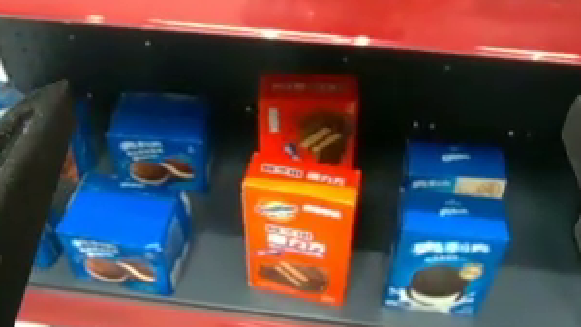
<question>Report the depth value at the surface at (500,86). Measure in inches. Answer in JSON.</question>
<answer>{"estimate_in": 31.5}</answer>
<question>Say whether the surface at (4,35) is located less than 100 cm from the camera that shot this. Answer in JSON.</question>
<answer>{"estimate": true}</answer>
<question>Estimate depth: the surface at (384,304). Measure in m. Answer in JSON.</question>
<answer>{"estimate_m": 0.693}</answer>
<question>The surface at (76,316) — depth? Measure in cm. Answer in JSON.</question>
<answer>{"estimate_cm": 70.0}</answer>
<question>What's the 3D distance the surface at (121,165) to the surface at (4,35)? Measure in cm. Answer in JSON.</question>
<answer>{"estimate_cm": 26.6}</answer>
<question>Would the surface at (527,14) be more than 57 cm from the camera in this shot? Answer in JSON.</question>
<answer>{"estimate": false}</answer>
